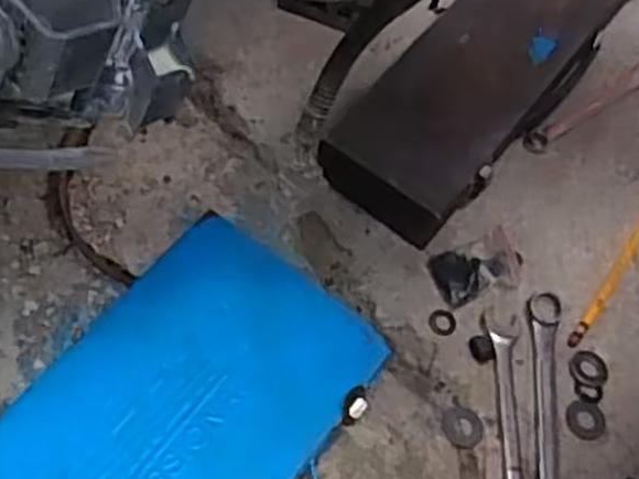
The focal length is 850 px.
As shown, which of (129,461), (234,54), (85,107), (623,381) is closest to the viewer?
(85,107)

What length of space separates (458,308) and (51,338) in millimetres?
290

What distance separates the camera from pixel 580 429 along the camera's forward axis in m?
0.61

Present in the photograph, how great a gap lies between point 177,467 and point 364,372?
121 millimetres

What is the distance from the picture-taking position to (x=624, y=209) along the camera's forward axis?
0.71 meters

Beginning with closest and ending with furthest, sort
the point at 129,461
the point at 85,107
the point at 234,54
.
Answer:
the point at 85,107
the point at 129,461
the point at 234,54

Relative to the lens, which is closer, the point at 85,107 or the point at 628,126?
the point at 85,107

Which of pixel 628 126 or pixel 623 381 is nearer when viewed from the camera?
pixel 623 381

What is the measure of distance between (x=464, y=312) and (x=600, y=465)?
13.2cm

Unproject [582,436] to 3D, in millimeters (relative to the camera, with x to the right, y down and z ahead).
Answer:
(177, 132, 608)

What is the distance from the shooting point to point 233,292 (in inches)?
20.98

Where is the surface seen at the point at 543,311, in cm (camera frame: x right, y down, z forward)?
(16.2, 5.1, 64.2)

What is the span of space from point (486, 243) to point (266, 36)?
0.26 m

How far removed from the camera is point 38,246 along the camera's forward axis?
59.4cm

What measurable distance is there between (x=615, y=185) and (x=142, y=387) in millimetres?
430

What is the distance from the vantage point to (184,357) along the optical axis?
51.2 cm

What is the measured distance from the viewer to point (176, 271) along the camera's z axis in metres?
0.54

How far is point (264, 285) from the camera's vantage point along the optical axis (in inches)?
21.18

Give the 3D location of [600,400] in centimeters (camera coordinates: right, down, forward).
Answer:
(19.5, 11.0, 62.2)

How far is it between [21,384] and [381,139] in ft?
1.01

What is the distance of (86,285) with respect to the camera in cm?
58.8

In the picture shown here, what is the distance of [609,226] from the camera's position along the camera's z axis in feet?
2.29

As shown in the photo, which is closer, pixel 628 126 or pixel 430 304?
pixel 430 304
